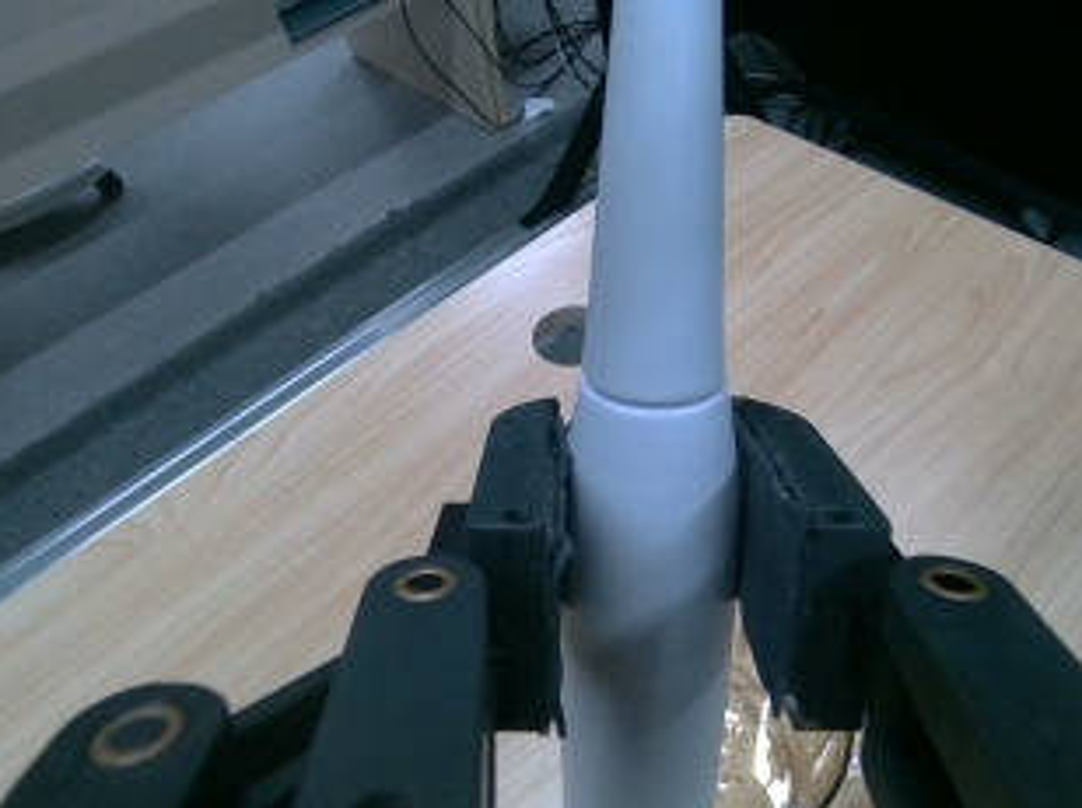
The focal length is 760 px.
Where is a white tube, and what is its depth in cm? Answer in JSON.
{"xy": [646, 620], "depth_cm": 9.4}
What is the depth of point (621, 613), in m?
0.094
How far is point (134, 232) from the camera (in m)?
1.601
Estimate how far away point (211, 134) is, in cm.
180.3
